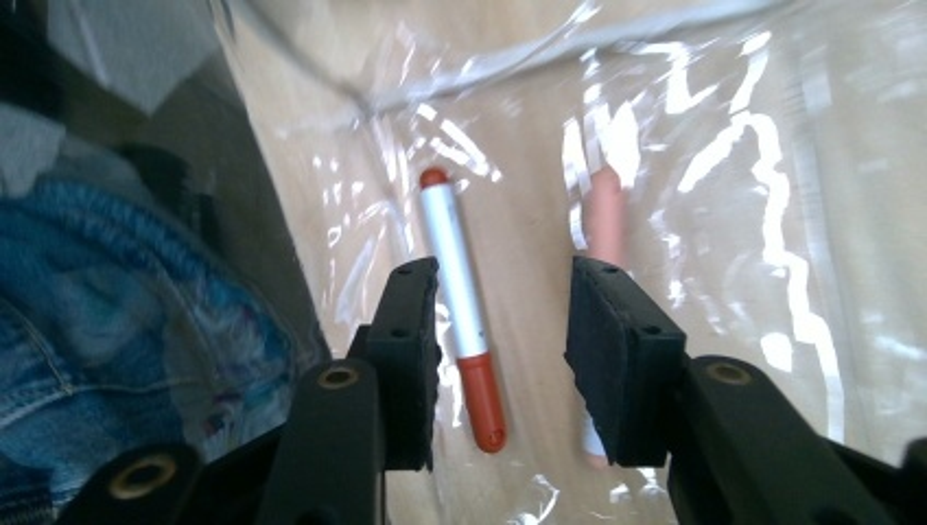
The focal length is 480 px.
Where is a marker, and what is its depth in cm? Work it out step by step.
Location: (475, 359)
Opposite edges: (431, 168), (494, 452)
Span in pixels = √((494 - 431)² + (452 - 168)²) = 291 px
Real span ≈ 13.8 cm
Depth = focal length × real span / span in pixels = 480 × 13.8 / 291 = 22.8 cm
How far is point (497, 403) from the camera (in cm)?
22.4
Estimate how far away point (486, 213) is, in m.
0.230
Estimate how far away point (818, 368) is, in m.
0.212
